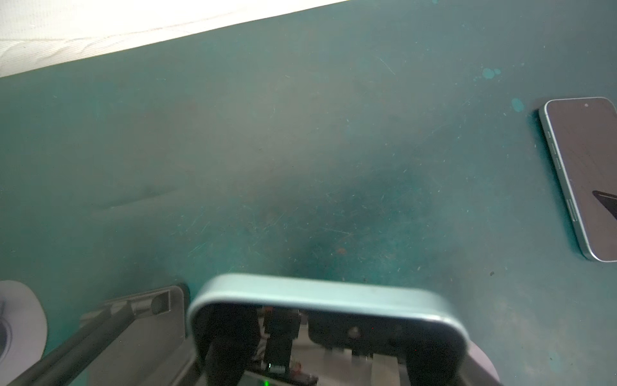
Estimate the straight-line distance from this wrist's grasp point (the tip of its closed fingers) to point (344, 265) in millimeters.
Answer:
95

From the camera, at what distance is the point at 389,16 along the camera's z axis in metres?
0.254

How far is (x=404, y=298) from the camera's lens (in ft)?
0.171

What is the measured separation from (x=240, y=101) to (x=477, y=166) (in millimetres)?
243

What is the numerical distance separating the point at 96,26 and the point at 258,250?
10.76 inches

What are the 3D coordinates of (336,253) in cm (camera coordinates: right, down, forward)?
(1.5, 5.5, 18.8)

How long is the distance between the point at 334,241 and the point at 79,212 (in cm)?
22.8

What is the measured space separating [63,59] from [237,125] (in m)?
0.210

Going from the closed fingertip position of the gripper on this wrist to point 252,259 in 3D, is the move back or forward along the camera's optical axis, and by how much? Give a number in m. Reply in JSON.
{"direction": "forward", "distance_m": 0.091}

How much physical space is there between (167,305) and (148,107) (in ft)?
0.583

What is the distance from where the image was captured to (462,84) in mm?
233

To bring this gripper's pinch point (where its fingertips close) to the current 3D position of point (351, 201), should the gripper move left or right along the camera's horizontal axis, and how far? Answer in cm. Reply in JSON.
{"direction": "right", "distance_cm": 3.0}

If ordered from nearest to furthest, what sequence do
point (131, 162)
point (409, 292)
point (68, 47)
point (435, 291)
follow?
point (409, 292) → point (435, 291) → point (131, 162) → point (68, 47)

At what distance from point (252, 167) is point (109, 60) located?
0.197 m

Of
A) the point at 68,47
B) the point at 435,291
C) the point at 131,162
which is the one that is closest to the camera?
the point at 435,291

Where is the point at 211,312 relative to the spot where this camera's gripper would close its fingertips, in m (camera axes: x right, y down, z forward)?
(-0.027, -0.020, -0.039)

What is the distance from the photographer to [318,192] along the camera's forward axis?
0.660 ft

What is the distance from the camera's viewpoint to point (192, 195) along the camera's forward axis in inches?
7.81

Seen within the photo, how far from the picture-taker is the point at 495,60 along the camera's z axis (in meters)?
0.242

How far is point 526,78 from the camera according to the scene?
237 millimetres

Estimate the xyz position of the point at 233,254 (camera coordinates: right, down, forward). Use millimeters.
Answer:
(-74, 55, 186)

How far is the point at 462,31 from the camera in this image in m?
0.251

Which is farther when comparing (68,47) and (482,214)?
(68,47)

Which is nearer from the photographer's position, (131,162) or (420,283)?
(420,283)

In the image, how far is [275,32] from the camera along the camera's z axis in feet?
0.806

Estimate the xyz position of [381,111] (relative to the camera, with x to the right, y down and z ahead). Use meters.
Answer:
(0.063, -0.072, 0.223)

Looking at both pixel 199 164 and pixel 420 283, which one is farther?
pixel 199 164
